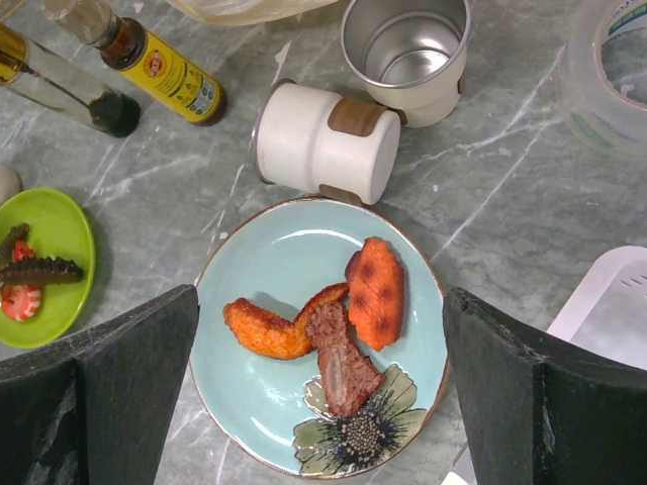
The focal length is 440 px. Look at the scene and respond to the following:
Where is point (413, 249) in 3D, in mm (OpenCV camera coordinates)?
(62, 4, 299)

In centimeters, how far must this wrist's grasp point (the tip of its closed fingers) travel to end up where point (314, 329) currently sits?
16.8

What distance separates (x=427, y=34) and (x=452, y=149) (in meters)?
0.08

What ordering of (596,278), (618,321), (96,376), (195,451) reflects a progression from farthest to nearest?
(195,451) → (618,321) → (596,278) → (96,376)

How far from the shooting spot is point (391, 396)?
300mm

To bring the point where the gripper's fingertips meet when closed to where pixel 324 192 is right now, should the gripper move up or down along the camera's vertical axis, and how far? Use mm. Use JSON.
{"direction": "up", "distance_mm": 53}

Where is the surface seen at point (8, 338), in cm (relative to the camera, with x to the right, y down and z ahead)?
(-29.7, 9.1, 41.9)

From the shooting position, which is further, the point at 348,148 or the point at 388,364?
the point at 388,364

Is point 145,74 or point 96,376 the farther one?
point 145,74

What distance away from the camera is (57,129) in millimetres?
456

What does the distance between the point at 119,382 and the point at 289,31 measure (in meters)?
0.35

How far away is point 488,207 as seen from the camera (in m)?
0.31

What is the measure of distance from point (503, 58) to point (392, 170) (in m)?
0.12

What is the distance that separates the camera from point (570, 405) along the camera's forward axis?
0.07 m

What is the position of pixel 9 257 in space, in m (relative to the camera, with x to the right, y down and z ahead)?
(-0.305, 0.014, 0.432)

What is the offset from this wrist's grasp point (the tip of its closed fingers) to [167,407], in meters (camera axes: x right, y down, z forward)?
(-0.043, 0.029, -0.025)

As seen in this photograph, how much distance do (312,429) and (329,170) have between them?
0.19 m

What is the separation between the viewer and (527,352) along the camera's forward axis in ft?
0.28

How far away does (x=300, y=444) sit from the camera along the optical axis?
0.32 m

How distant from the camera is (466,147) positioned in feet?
1.04

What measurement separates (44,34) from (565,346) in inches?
22.89

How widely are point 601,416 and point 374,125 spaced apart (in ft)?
0.78

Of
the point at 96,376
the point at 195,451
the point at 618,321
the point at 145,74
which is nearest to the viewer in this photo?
the point at 96,376

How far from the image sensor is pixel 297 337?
31.5cm

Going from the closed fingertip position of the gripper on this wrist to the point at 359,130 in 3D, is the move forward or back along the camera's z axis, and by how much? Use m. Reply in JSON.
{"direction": "forward", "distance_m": 0.126}

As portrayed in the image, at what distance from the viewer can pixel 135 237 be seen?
405 millimetres

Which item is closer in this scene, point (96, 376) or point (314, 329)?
point (96, 376)
